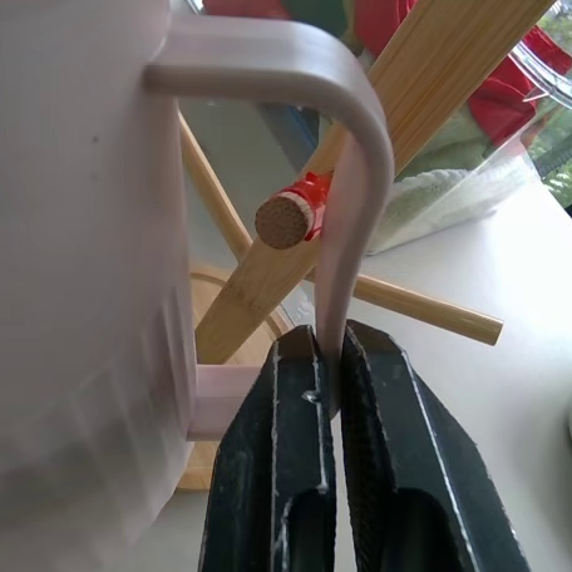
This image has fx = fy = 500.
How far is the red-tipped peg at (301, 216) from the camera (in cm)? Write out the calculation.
Actual size ≈ 1.2 cm
Edges: (283, 188), (314, 235)
Size in the image = √((314 − 283)² + (235 − 188)²) = 56 px
Depth = focal length × actual size ÷ size in the image = 500 × 1.2 ÷ 56 = 10.7 cm
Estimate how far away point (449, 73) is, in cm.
10.8
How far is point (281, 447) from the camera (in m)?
0.063
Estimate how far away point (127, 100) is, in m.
0.061
